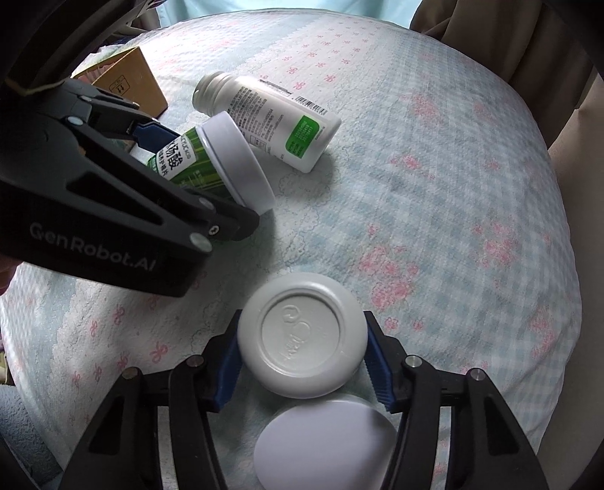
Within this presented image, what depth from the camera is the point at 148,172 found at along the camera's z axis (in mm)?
58

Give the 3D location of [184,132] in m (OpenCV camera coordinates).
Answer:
(-0.121, -0.129, 0.189)

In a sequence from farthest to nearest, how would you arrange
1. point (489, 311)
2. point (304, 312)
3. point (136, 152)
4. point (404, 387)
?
point (136, 152) → point (489, 311) → point (304, 312) → point (404, 387)

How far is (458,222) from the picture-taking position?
14.5cm

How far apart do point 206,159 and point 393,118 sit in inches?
6.98

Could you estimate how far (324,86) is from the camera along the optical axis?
19.5cm

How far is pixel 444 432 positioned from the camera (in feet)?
0.321

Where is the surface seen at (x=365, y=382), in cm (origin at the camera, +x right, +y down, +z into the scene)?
(3.7, 7.3, 11.9)

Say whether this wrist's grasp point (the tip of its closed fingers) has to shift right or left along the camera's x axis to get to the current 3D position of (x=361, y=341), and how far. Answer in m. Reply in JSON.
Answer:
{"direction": "right", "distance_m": 0.022}

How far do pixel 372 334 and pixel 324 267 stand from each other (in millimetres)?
58

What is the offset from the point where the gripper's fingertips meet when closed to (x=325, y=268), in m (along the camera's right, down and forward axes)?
(0.013, -0.030, 0.013)

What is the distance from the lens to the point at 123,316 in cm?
13.2

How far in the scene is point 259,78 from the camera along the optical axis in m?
0.205

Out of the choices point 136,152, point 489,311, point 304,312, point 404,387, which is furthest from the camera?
point 136,152

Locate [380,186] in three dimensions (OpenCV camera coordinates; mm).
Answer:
(57, -53, 158)

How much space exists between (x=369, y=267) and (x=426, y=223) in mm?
56

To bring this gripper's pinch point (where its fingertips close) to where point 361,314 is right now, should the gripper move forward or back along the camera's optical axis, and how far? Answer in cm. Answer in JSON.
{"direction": "back", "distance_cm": 3.6}

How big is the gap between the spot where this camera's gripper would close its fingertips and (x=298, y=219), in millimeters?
66

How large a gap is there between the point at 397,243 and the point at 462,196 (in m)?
0.079

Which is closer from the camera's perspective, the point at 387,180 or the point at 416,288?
the point at 416,288

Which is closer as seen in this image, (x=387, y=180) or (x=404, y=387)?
(x=404, y=387)

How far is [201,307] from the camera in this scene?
137 mm

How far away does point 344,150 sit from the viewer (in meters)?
0.168

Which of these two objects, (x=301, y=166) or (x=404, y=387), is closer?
(x=404, y=387)

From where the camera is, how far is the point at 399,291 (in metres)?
0.135

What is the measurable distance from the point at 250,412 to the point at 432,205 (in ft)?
0.612

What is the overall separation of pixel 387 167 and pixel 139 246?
17.0cm
